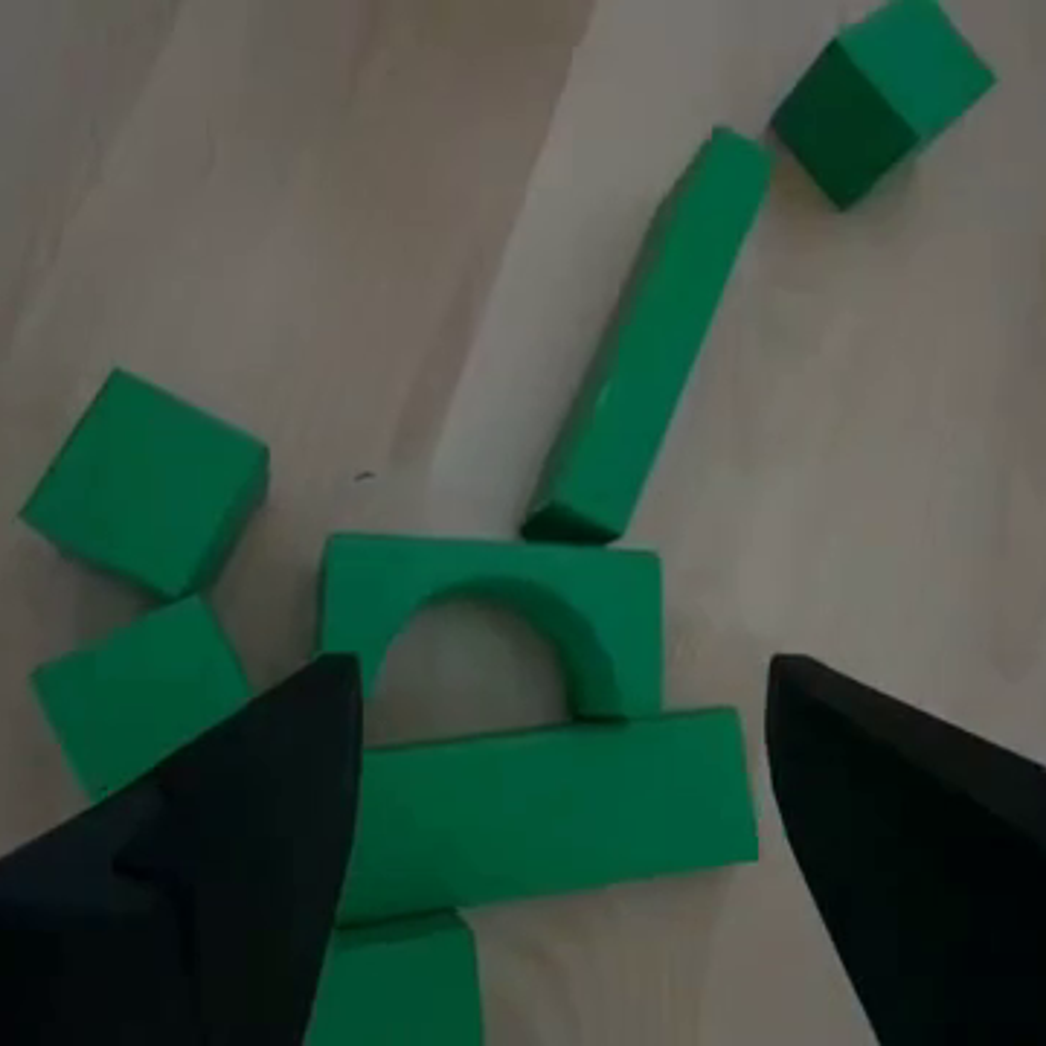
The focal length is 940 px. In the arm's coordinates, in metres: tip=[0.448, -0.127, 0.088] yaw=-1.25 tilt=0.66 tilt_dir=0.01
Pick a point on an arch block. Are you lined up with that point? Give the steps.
Arch block: pixel (579, 594)
Going straight down, the gripper lands at: (466, 731)
Error right in the image: about 0.018 m
Error up in the image: about 0.023 m
Image right, in the arm's axes = (cos(yaw), sin(yaw)) = (cos(-1.25), sin(-1.25)) = (0.315, -0.949)
Image up, in the arm's axes = (-sin(yaw), cos(yaw)) = (0.949, 0.315)
Move = error right * image right + error up * image up = 0.018 * (0.315, -0.949) + 0.023 * (0.949, 0.315) = (0.027, -0.010) m
Goal = tip + move = (0.448, -0.127) + (0.027, -0.010) = (0.475, -0.137) m
Distance to move = sqrt(0.027^2 + (-0.010)^2) = 0.029 m
Lined up (within 0.02 m)? 0.029 >= 0.02, so no
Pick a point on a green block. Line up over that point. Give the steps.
Green block: pixel (605, 451)
Going straight down, the gripper lands at: (466, 731)
Error right in the image: about 0.027 m
Error up in the image: about 0.053 m
Image right, in the arm's axes = (cos(yaw), sin(yaw)) = (cos(-1.25), sin(-1.25)) = (0.315, -0.949)
Image up, in the arm's axes = (-sin(yaw), cos(yaw)) = (0.949, 0.315)
Move = error right * image right + error up * image up = 0.027 * (0.315, -0.949) + 0.053 * (0.949, 0.315) = (0.059, -0.009) m
Goal = tip + move = (0.448, -0.127) + (0.059, -0.009) = (0.507, -0.136) m
Distance to move = sqrt(0.059^2 + (-0.009)^2) = 0.060 m
Lined up before moving (within 0.02 m)? 0.060 >= 0.02, so no
